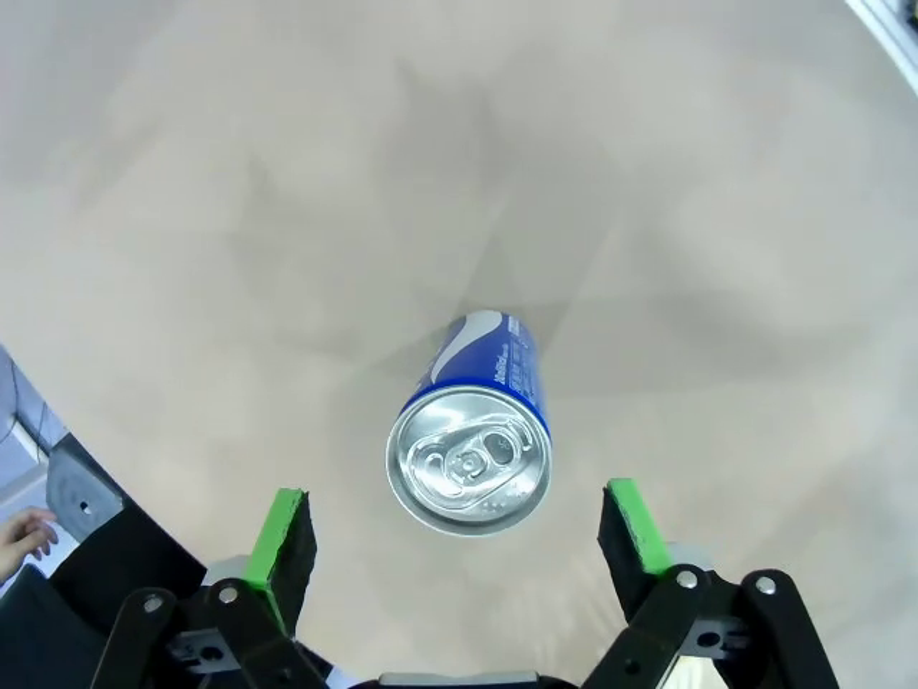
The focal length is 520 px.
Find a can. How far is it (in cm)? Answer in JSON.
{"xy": [471, 429], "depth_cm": 15.3}
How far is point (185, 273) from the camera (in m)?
0.29
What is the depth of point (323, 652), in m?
0.35
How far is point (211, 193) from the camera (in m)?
0.27
